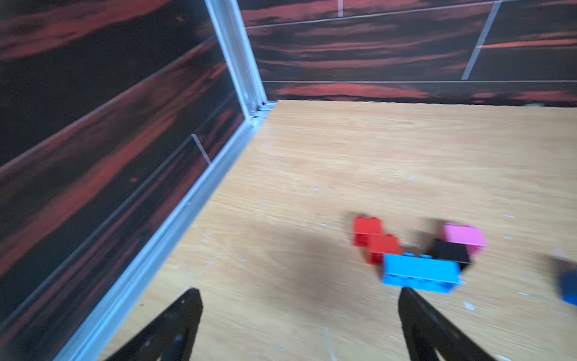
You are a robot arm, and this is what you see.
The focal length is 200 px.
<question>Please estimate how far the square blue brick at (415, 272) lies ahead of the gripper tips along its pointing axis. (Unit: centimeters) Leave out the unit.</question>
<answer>7.4</answer>
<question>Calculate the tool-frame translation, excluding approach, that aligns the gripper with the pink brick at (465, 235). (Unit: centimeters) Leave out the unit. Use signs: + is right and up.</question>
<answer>(17.5, -5.1)</answer>
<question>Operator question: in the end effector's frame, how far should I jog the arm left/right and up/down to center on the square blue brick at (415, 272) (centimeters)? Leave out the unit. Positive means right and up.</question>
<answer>(11.5, -7.1)</answer>
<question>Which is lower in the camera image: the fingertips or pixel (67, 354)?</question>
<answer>pixel (67, 354)</answer>
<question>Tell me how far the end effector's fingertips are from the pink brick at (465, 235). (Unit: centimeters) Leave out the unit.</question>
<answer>20.8</answer>
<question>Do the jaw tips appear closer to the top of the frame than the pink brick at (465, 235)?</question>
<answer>no</answer>
